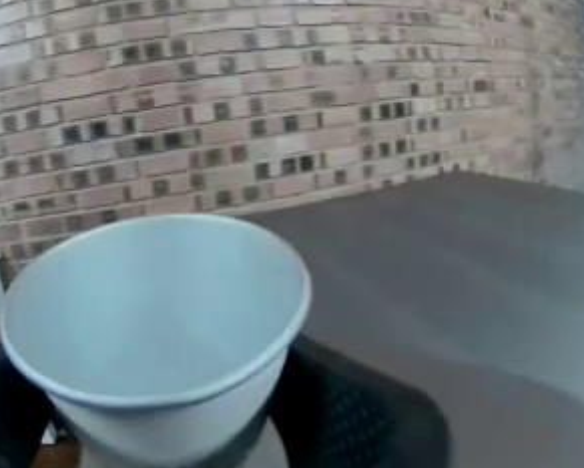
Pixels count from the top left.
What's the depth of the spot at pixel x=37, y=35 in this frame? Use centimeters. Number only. 46.0
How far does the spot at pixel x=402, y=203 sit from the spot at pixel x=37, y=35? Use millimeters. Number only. 1075
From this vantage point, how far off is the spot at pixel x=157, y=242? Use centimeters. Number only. 9.1
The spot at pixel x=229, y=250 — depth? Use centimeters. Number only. 9.6
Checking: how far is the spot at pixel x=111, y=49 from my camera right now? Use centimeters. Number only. 56.7
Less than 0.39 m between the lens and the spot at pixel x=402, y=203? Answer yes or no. No.
